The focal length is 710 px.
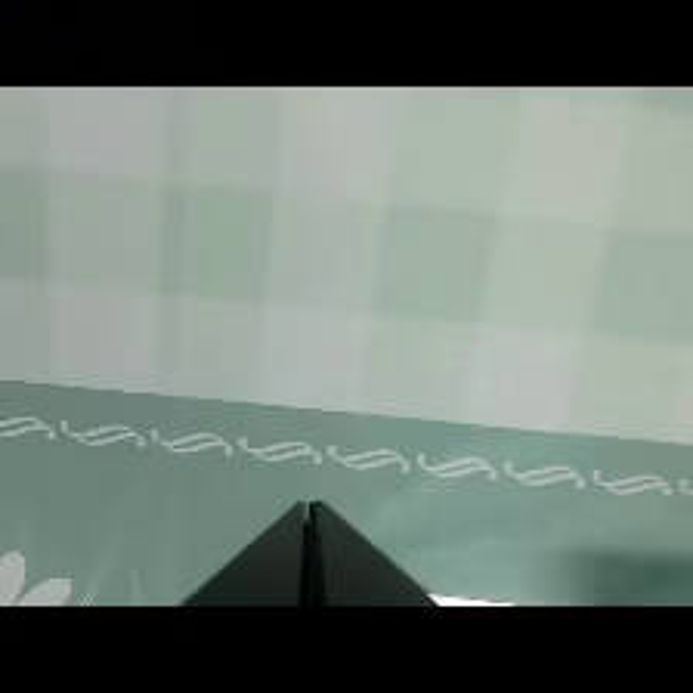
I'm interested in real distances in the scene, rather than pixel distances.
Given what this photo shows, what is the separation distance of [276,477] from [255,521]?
0.022 meters

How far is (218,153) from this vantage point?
260mm

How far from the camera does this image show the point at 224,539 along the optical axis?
308 millimetres

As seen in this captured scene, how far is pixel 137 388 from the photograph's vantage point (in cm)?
28.8

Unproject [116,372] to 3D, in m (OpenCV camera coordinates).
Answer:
(-0.075, -0.005, 0.286)

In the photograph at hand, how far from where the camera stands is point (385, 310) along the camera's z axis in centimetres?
27.8

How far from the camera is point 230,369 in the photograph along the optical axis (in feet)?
0.935

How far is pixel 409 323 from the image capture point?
0.280 meters

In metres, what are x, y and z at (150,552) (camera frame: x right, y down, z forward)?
(-0.066, 0.073, 0.308)

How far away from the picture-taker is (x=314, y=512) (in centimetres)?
18.6

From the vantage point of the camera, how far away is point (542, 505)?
0.303m

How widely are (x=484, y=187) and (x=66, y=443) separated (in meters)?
0.195

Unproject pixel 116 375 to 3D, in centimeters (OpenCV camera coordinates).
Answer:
(-7.5, -0.4, 28.6)

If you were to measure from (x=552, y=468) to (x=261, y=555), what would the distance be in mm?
183

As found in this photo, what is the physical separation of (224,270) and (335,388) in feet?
0.212

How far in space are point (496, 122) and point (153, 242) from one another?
0.442 ft

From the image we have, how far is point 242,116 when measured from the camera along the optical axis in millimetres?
256

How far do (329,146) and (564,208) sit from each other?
92mm
